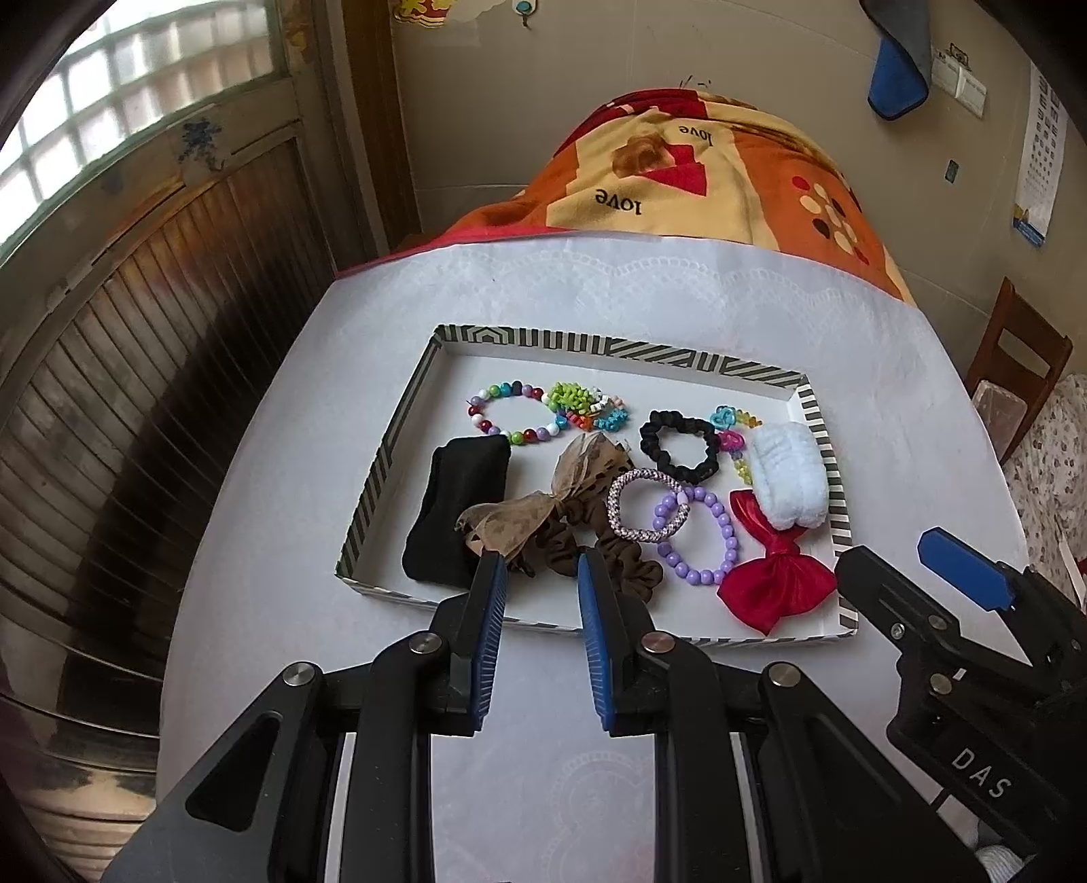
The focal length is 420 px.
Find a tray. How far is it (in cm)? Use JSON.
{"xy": [462, 360], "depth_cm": 36.3}
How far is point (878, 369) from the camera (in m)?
0.347
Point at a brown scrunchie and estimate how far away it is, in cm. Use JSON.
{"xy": [636, 577], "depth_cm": 23.8}
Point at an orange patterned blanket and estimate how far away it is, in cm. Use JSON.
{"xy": [658, 160], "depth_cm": 43.2}
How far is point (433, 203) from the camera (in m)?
0.678
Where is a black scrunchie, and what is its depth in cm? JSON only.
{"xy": [658, 418], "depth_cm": 30.8}
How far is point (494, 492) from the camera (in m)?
0.269
